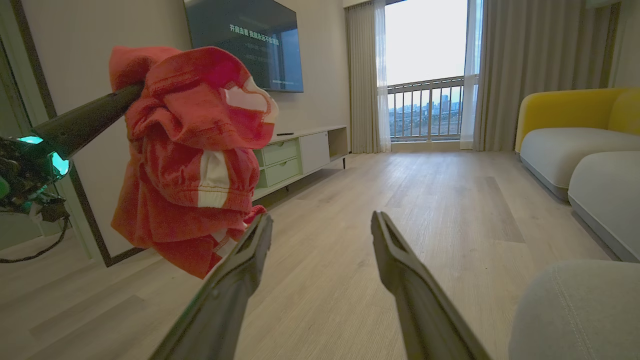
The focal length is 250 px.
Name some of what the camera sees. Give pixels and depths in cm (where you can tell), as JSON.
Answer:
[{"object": "television", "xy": [250, 42], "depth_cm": 186.4}, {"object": "held garment", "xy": [195, 150]}, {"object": "pale TV cabinet", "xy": [295, 152], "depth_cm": 201.9}]

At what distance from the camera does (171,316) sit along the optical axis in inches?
34.47

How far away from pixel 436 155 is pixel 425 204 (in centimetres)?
179.6

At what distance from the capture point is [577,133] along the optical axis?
167.0cm

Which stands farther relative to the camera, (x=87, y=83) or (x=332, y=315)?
(x=87, y=83)

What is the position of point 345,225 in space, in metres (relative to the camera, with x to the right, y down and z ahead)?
(0.159, 0.273, 1.463)

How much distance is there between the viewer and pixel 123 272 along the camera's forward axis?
1.203 meters

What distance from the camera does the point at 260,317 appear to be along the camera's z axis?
32.78 inches

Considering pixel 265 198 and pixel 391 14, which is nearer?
pixel 265 198

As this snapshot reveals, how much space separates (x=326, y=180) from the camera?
99.74 inches

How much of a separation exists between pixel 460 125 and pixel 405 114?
766 millimetres

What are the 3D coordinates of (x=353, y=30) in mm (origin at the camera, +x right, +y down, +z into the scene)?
(506, -2151, 3548)

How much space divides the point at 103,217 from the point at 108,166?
0.264 metres

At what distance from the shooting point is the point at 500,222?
1323 mm

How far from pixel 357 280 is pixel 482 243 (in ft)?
2.082

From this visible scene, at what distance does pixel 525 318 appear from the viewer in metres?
0.413

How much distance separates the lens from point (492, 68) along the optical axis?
9.839 feet

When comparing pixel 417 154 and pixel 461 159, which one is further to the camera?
pixel 417 154
